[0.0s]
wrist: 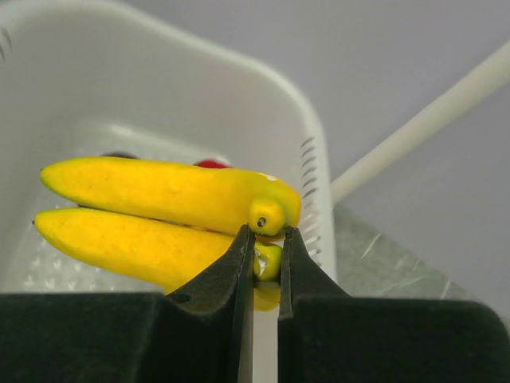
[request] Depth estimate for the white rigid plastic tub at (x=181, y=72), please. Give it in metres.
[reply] 0.365 m
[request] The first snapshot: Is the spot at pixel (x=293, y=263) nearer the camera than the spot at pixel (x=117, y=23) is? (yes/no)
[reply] yes
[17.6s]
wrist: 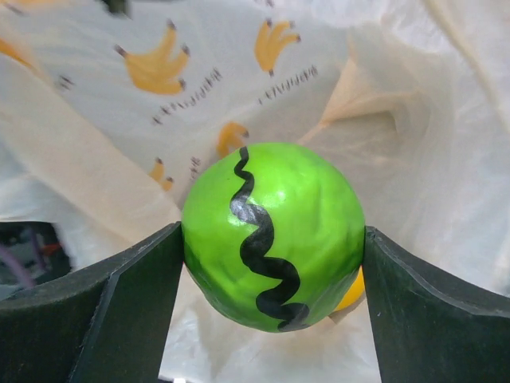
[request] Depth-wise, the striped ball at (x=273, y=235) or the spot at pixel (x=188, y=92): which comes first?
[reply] the striped ball at (x=273, y=235)
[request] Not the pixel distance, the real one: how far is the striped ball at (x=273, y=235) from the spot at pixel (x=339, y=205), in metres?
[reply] 0.029 m
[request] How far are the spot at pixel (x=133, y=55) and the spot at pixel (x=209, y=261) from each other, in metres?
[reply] 0.191 m
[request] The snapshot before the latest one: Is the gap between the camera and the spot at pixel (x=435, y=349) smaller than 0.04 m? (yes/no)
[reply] yes
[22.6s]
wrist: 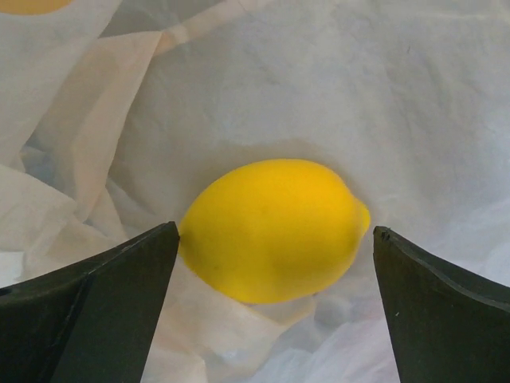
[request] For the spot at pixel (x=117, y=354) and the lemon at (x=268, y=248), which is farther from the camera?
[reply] the lemon at (x=268, y=248)
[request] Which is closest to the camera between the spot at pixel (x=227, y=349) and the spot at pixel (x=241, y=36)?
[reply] the spot at pixel (x=241, y=36)
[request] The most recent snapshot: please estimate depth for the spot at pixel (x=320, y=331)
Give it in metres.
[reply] 0.208 m
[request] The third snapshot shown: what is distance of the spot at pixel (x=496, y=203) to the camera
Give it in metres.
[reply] 0.190 m
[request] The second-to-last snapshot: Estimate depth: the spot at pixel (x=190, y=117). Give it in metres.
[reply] 0.333 m
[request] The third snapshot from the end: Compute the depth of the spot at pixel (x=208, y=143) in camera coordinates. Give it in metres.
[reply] 0.428 m
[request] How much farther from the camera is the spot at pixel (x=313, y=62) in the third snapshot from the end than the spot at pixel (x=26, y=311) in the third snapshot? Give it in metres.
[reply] 0.309 m
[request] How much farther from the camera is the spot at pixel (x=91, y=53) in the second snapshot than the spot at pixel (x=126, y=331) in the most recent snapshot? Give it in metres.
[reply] 0.125 m
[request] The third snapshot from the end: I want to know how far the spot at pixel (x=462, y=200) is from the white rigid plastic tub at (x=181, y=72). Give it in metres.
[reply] 0.376 m
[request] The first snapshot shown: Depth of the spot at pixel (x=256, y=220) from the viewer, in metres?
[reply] 0.138 m
